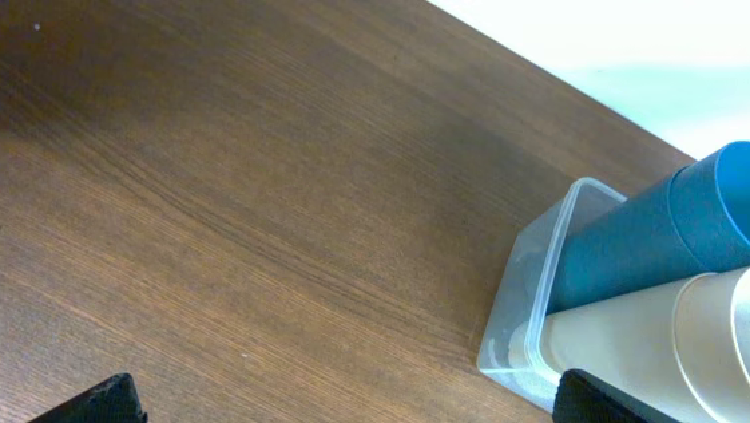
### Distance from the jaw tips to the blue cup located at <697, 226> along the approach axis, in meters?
Around 0.171m

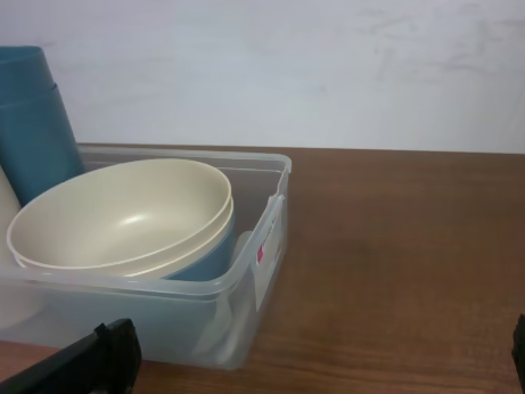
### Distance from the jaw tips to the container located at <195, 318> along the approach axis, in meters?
Around 0.111m

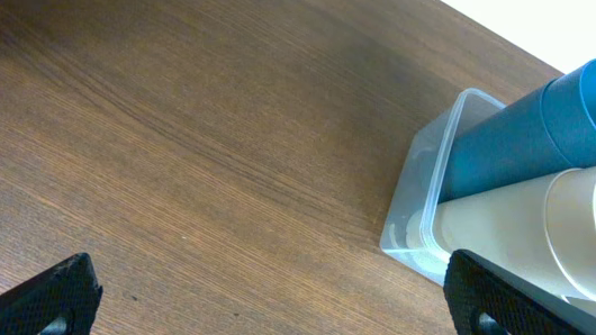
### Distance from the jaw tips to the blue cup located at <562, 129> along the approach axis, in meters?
Around 0.173m

